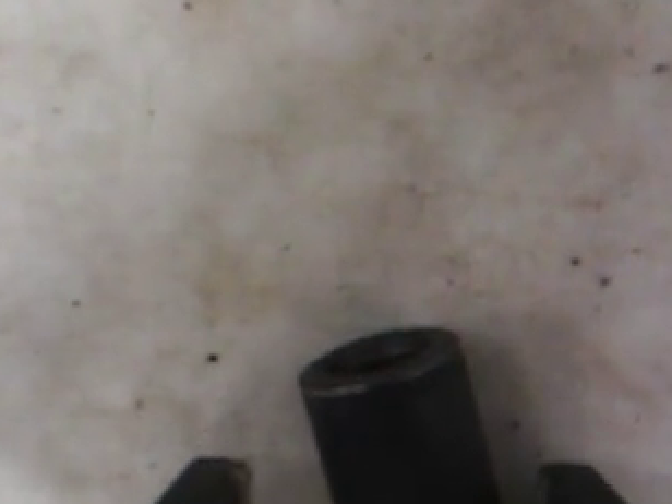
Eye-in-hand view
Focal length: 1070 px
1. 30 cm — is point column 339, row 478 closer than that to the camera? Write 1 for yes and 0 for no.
1
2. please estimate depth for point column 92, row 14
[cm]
11.6 cm or so.
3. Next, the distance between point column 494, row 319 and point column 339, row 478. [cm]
Best guess: 2.5 cm.
